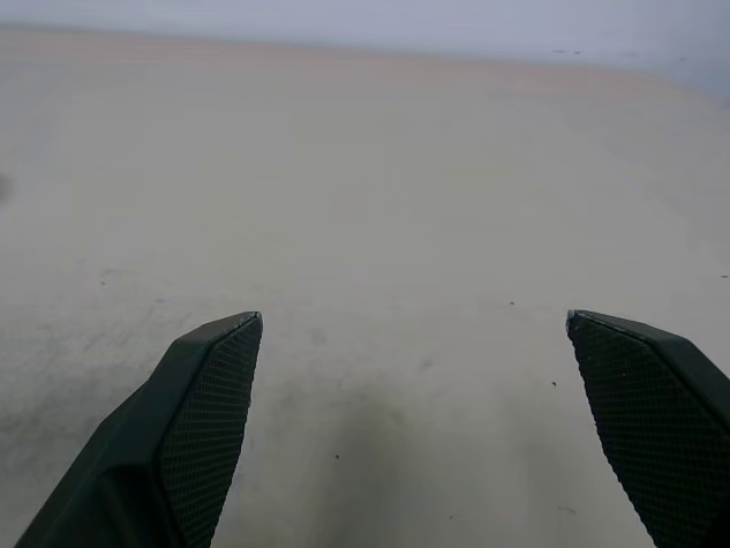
Between the surface at column 619, row 432 and the surface at column 328, row 456, which is at greater depth? Answer: the surface at column 328, row 456
How far away from the viewer does the surface at column 173, row 511 sit? Answer: 0.061m
Which of the surface at column 65, row 317 and the surface at column 503, row 450 is the camera farther from? Answer: the surface at column 65, row 317
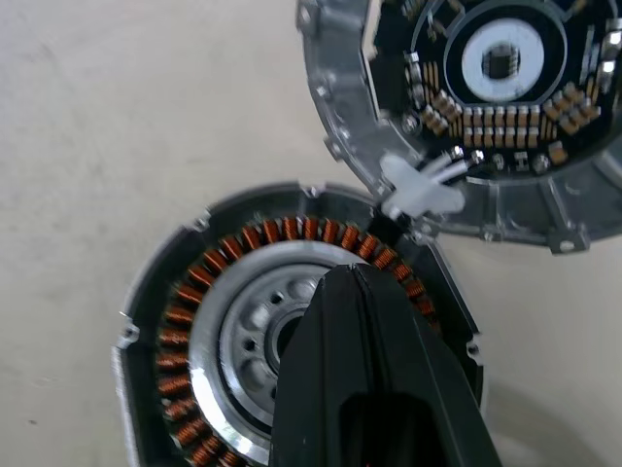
Between the surface at column 90, row 439 and the surface at column 574, row 31, which is at greater depth? Answer: the surface at column 90, row 439
How far away from the viewer does the surface at column 38, row 176 sit? Answer: 0.141m
Which of the surface at column 472, row 379 and the surface at column 83, row 166 is the camera farther from? Answer: the surface at column 83, row 166
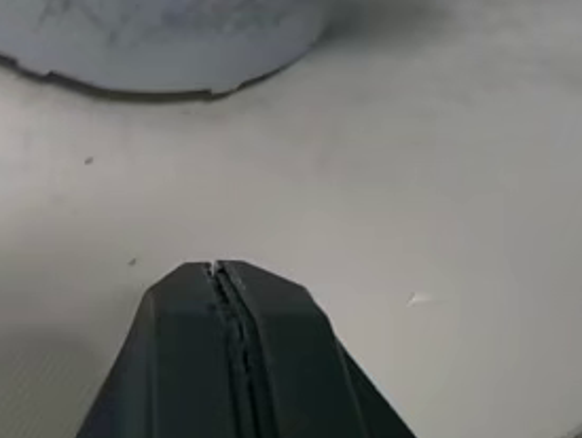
Between the surface at column 551, row 15 and the surface at column 56, row 189, which is at greater depth? Answer: the surface at column 551, row 15
How far away from the viewer does the surface at column 405, row 242 sit? Answer: 0.142m
Which of the surface at column 291, row 9 and the surface at column 259, row 396 is the camera farther from? Answer: the surface at column 291, row 9
